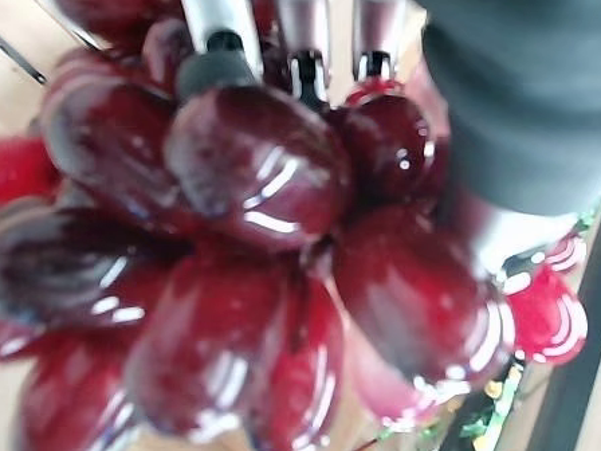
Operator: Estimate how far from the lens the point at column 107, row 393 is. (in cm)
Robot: 8.1
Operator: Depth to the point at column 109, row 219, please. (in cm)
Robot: 8.1
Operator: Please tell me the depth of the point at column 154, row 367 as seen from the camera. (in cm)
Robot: 7.1
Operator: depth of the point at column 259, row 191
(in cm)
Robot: 6.5
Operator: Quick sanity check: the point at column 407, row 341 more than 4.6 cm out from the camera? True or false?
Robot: true
